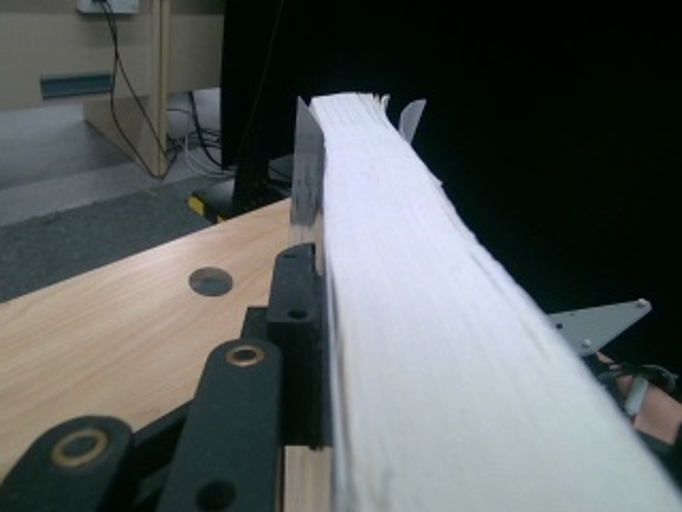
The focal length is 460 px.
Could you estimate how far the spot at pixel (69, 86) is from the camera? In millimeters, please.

1324 millimeters.

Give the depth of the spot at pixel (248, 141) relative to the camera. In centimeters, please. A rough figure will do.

159 centimeters.

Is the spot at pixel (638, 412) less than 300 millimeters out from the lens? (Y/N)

N.

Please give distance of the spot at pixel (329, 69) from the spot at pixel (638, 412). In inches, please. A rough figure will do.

55 inches.

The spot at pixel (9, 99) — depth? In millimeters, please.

1223 millimeters.

